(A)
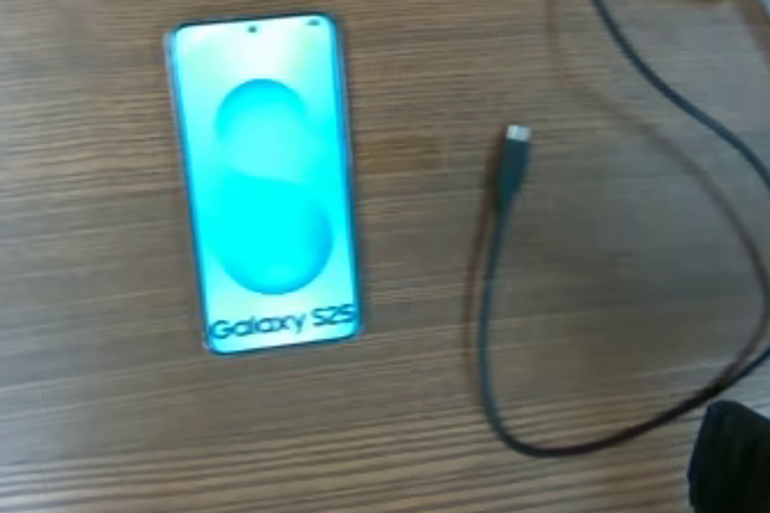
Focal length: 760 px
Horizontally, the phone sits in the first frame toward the left.
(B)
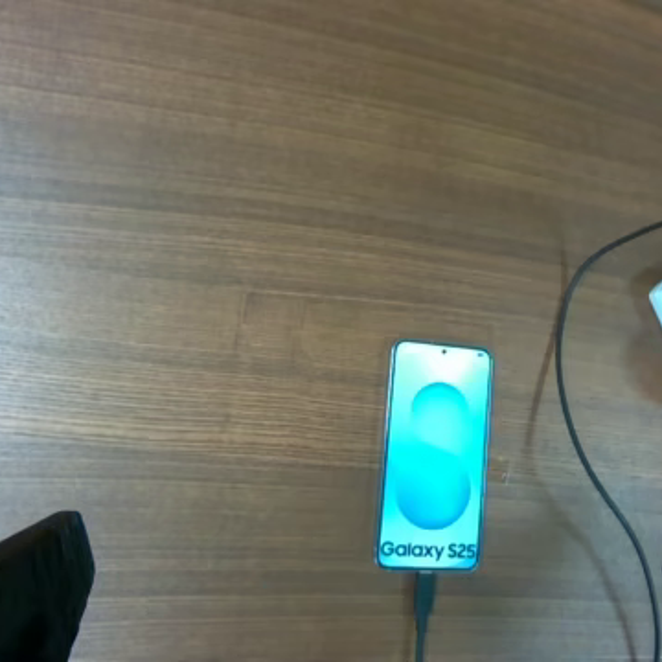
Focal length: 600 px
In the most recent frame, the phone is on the right.
